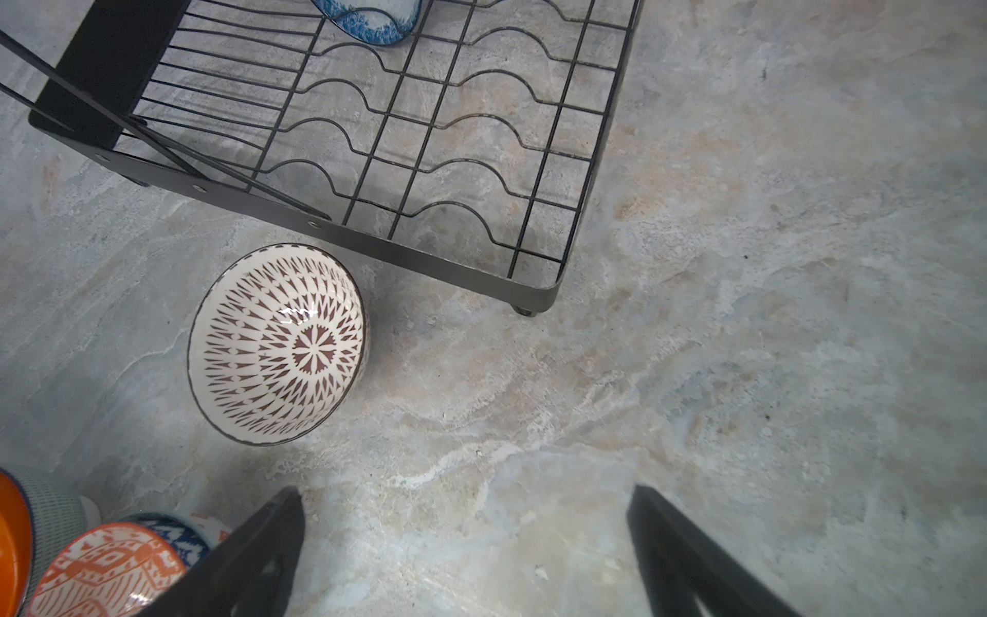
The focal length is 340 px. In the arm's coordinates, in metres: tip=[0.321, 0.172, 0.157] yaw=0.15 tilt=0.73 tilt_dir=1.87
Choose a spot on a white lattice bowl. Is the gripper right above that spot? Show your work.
White lattice bowl: at (279, 328)
Going straight down, the gripper lands at: (492, 445)
Error right in the image: about -0.152 m
Error up in the image: about 0.077 m
Image right, in the arm's axes = (cos(yaw), sin(yaw)) = (cos(0.15), sin(0.15)) = (0.989, 0.149)
Image up, in the arm's axes = (-sin(yaw), cos(yaw)) = (-0.149, 0.989)
Move = error right * image right + error up * image up = -0.152 * (0.989, 0.149) + 0.077 * (-0.149, 0.989) = (-0.162, 0.054) m
Goal = tip + move = (0.321, 0.172) + (-0.162, 0.054) = (0.159, 0.226) m
Length of the move = sqrt((-0.162)^2 + 0.054^2) = 0.171 m
Lined up (within 0.02 m)? 0.171 >= 0.02, so no
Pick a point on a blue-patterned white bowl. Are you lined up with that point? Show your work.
Blue-patterned white bowl: at (368, 24)
Going straight down, the gripper lands at: (492, 445)
Error right in the image: about -0.096 m
Error up in the image: about 0.318 m
Image right, in the arm's axes = (cos(yaw), sin(yaw)) = (cos(0.15), sin(0.15)) = (0.989, 0.149)
Image up, in the arm's axes = (-sin(yaw), cos(yaw)) = (-0.149, 0.989)
Move = error right * image right + error up * image up = -0.096 * (0.989, 0.149) + 0.318 * (-0.149, 0.989) = (-0.142, 0.300) m
Goal = tip + move = (0.321, 0.172) + (-0.142, 0.300) = (0.179, 0.472) m
Length of the move = sqrt((-0.142)^2 + 0.300^2) = 0.332 m
Lined up (within 0.02 m)? 0.332 >= 0.02, so no
